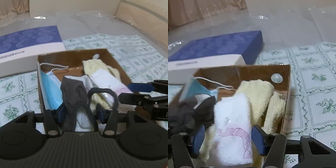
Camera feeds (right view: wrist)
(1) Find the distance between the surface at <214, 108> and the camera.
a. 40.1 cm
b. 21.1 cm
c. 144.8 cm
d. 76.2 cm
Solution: b
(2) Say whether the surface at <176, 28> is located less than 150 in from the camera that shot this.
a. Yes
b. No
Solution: a
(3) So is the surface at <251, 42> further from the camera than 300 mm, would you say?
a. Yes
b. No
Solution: a
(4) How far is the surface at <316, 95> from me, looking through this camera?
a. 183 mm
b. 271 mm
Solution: b
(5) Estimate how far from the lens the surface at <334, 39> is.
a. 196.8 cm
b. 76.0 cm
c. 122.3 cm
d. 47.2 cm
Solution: d
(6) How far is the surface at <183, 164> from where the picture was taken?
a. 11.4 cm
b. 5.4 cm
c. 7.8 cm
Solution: b
